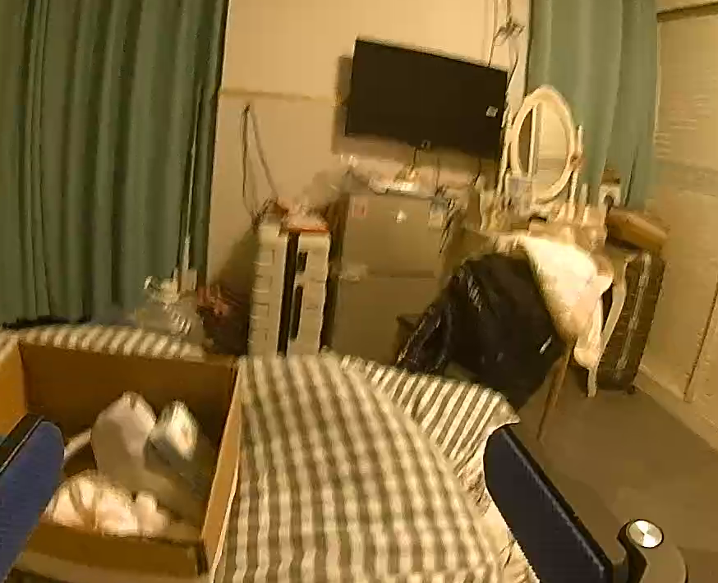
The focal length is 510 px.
What's the depth to the surface at (215, 8) (metres)? Round it. Number only.
=> 1.9
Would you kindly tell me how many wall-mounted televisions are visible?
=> One
Depth estimate for the checked bedcover seen at (359, 546), please. I need it in metres. Round it. Number only.
=> 0.4
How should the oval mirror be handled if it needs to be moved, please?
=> Gently, by its frame, with firm support
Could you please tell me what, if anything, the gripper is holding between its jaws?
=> Nothing
